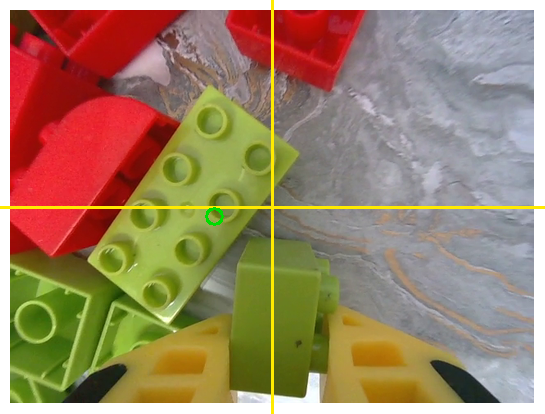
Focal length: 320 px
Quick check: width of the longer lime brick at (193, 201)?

It measures about 31 mm.

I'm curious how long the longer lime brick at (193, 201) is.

Around 63 mm long.

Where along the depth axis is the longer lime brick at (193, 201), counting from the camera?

Roughly 90 mm.

